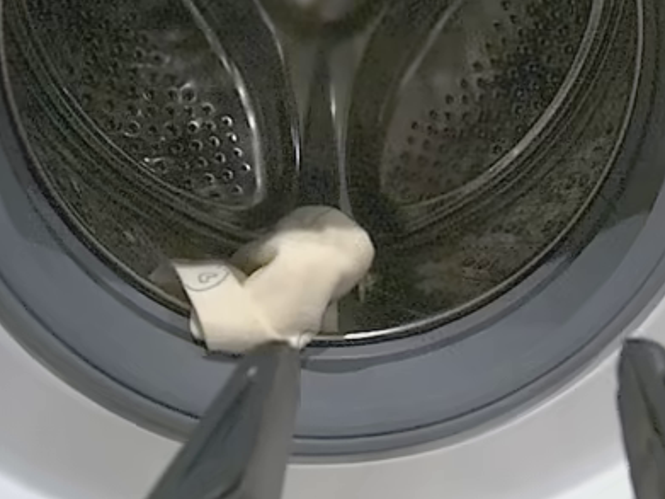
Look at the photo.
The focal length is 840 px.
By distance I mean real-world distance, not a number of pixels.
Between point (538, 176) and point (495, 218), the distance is 1.3 inches.
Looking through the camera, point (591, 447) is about 16.9 inches away.
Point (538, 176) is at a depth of 16.0 inches.
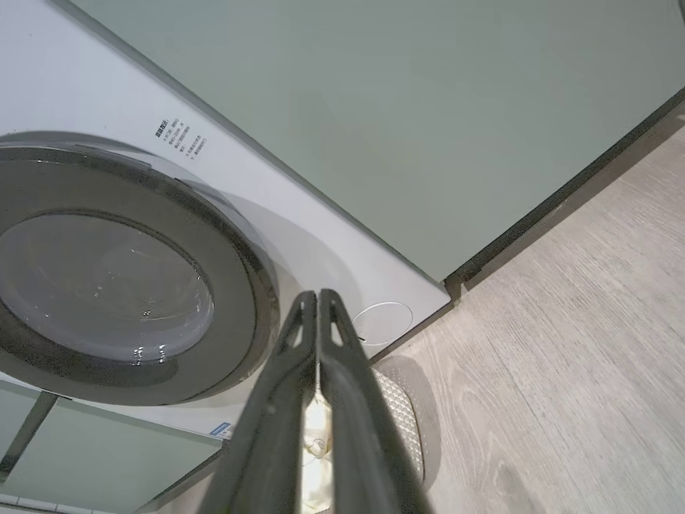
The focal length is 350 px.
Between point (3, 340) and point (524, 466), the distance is 29.7 inches.
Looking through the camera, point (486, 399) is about 20.7 inches away.
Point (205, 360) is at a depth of 22.3 inches.
